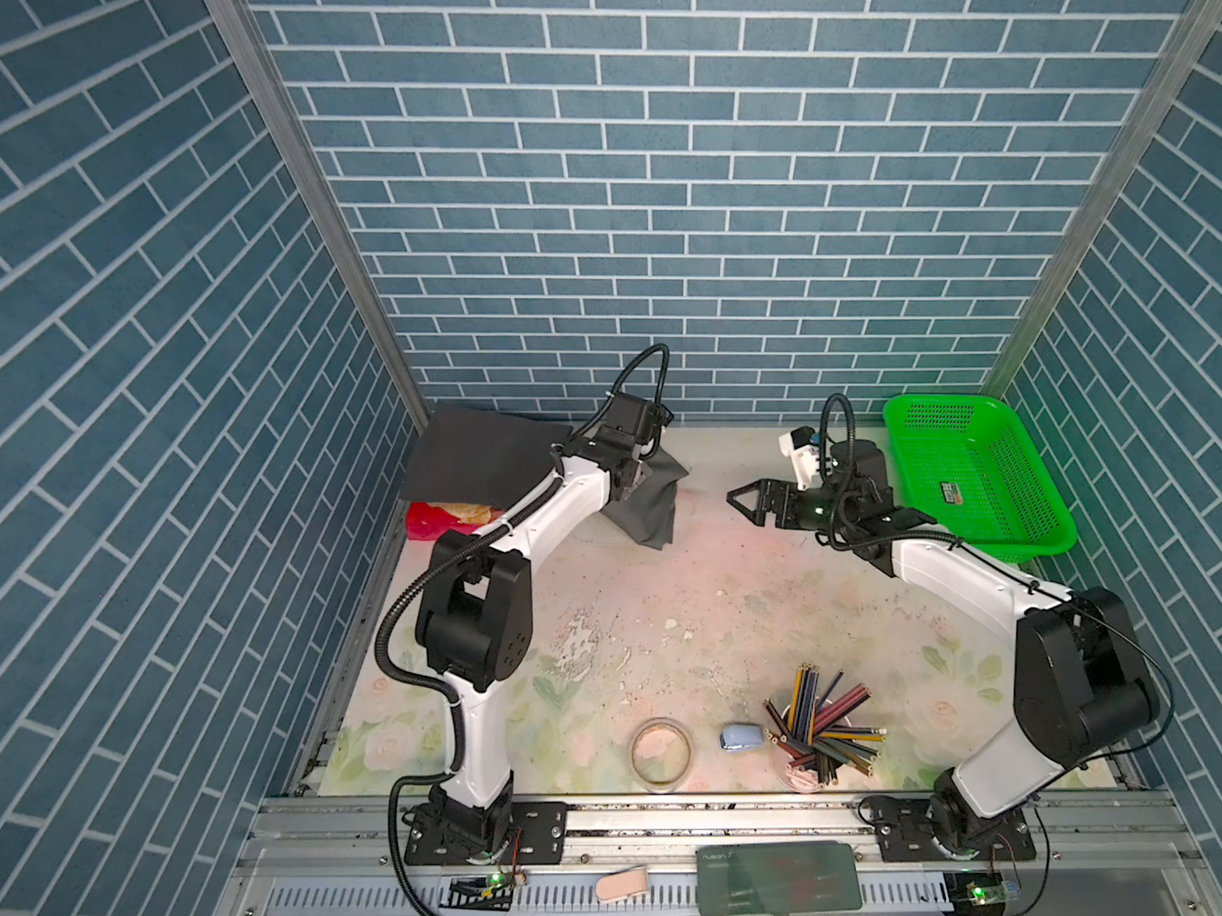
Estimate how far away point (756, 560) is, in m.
1.03
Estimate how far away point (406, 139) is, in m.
0.83
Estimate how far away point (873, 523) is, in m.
0.69
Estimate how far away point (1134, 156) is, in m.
0.83
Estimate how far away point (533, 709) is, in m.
0.86
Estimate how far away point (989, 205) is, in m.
0.91
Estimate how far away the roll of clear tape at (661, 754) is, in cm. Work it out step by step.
Edge pixels: (629, 754), (693, 754)
Real size ≈ 9.1 cm
Size in the image = 693 - 629 = 64 px
Focal length ≈ 570 px
Depth = focal length * real size / size in the image = 570 * 9.1 / 64 = 81.0 cm
